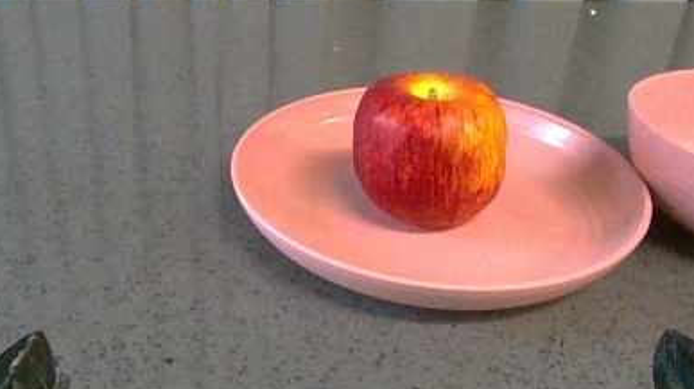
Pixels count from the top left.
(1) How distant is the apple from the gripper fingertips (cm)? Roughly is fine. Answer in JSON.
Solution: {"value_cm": 21}
